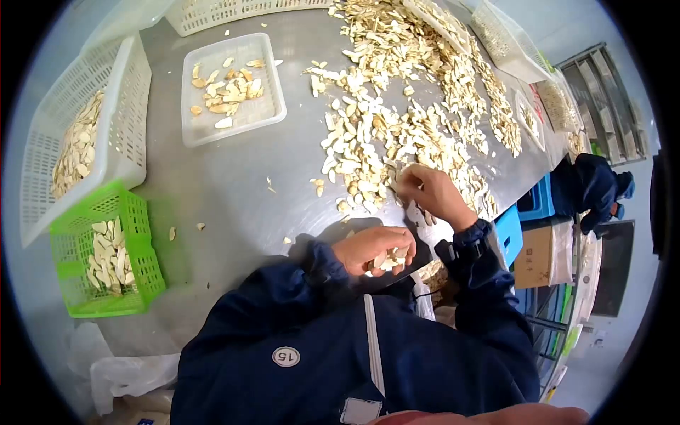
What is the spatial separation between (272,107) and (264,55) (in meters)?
0.148

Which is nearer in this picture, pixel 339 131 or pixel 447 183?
pixel 447 183

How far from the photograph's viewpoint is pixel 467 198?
46.0 centimetres

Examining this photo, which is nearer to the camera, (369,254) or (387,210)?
(369,254)

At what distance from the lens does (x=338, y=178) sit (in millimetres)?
405

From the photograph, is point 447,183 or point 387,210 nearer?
point 447,183

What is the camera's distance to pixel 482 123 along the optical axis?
530mm

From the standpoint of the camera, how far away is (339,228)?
1.299 feet

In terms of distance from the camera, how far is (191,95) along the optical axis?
33.3cm

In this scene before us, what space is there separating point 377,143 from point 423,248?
0.796 ft

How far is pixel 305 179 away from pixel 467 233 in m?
0.302

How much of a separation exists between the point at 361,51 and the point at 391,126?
0.731ft

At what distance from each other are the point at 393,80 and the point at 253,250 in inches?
19.46

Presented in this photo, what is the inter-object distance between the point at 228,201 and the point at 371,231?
253mm

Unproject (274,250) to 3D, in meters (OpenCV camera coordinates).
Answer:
(-0.103, 0.079, 0.366)

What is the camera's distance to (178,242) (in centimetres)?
33.8

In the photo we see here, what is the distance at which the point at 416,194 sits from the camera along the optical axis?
366 millimetres

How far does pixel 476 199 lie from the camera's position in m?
0.479

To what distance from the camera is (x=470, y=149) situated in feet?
1.630

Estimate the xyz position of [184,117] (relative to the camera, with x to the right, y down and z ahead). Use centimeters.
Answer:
(-28.7, -16.9, 32.2)

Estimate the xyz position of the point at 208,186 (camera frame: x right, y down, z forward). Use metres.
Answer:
(-0.231, -0.034, 0.355)
